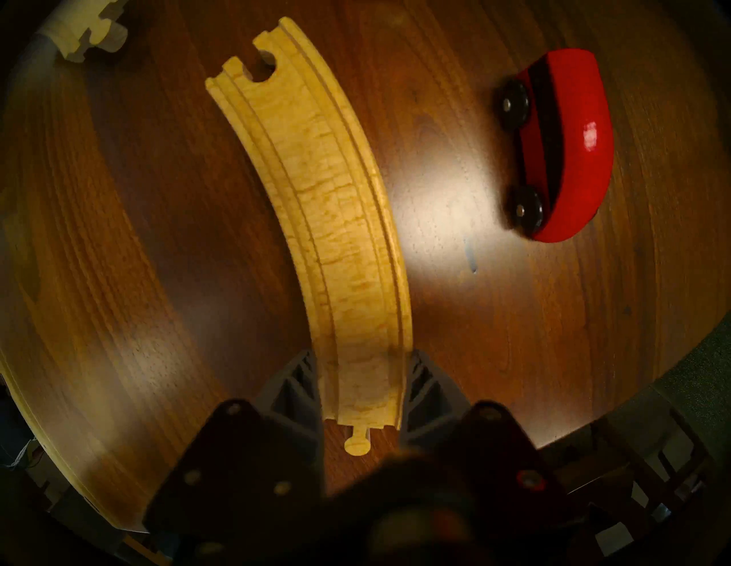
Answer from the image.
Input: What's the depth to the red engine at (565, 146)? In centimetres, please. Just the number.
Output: 8.1
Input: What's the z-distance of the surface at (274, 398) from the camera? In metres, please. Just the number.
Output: 0.081
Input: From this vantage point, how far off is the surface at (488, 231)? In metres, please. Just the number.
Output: 0.120
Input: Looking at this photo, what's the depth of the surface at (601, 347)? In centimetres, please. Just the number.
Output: 13.4
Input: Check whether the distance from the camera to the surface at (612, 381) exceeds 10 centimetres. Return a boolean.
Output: true
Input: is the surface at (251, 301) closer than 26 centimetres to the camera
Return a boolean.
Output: true
